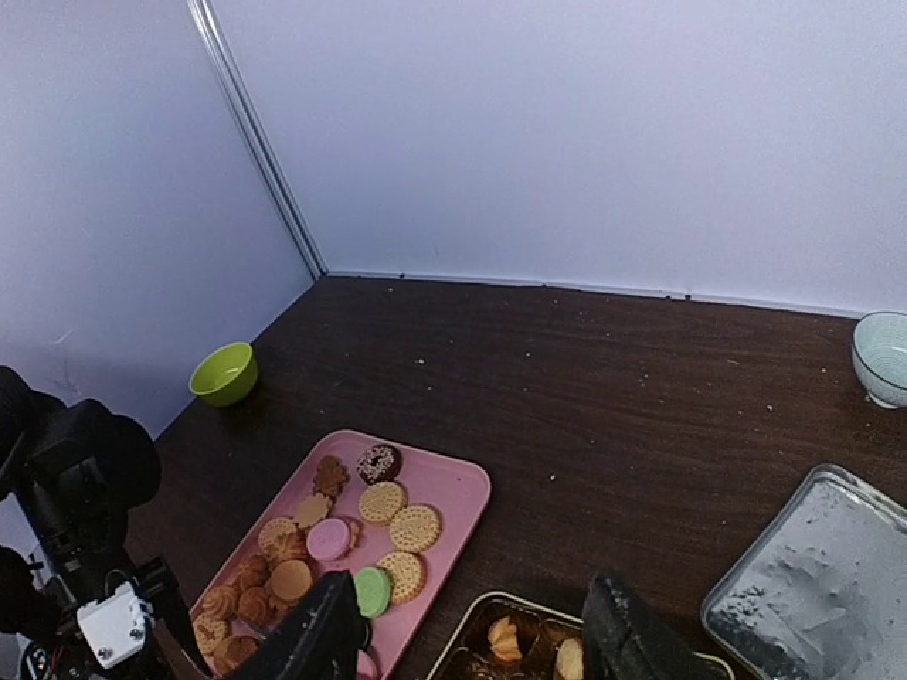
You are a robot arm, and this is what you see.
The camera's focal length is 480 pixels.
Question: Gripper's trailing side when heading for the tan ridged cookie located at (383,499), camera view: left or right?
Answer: Right

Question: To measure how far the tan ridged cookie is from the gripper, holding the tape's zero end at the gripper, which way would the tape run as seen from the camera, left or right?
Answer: Left

